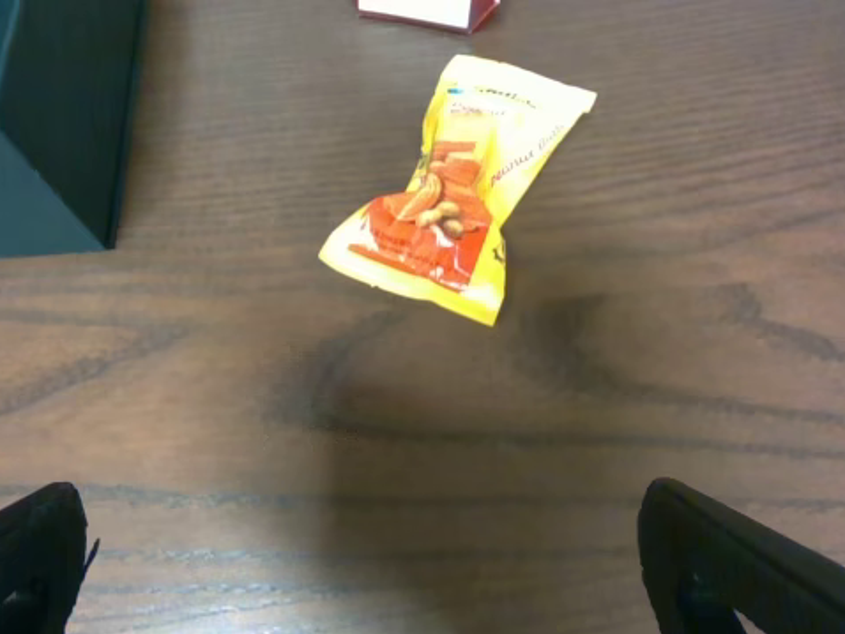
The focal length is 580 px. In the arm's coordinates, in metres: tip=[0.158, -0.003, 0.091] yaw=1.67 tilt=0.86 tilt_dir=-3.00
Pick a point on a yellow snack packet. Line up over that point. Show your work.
Yellow snack packet: at (419, 241)
Spot straight below the gripper: (369, 550)
Offset right in the picture ≈ 0.019 m
Offset up in the picture ≈ 0.098 m
Picture right, in the arm's axes = (cos(yaw), sin(yaw)) = (cos(1.67), sin(1.67)) = (-0.099, 0.995)
Picture up, in the arm's axes = (-sin(yaw), cos(yaw)) = (-0.995, -0.099)
Move = offset right × picture right + offset up × picture up = 0.019 × (-0.099, 0.995) + 0.098 × (-0.995, -0.099) = (-0.099, 0.009) m
Goal = tip + move = (0.158, -0.003) + (-0.099, 0.009) = (0.059, 0.006) m
Distance to move = √((-0.099)² + 0.009²) = 0.099 m
Lined up already (within 0.02 m)? 0.099 ≥ 0.02, so no
